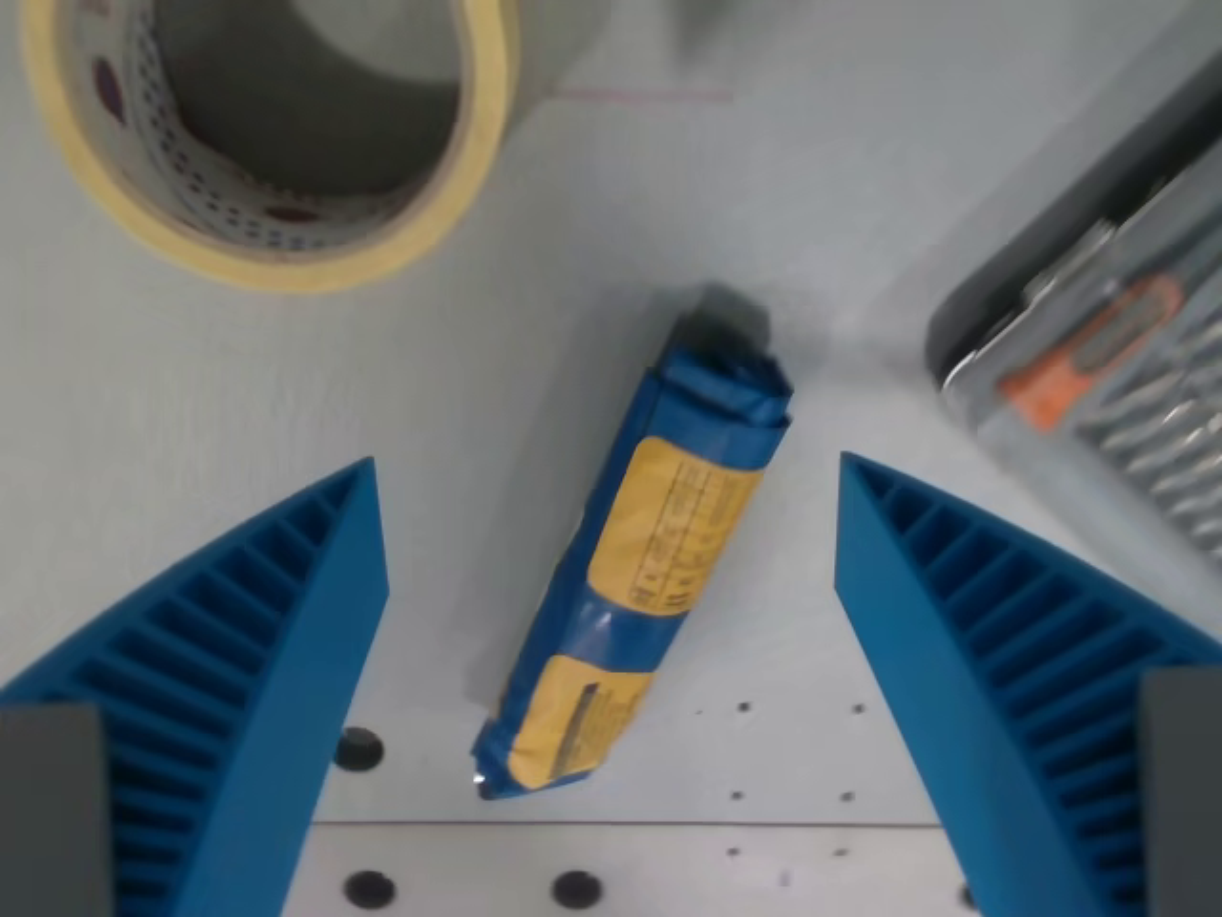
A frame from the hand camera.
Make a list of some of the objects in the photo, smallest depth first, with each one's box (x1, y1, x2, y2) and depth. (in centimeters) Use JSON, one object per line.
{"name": "yellow masking tape roll", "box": [23, 0, 519, 292], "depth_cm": 24.1}
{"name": "blue wrapped candy bar", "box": [474, 323, 792, 799], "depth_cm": 28.6}

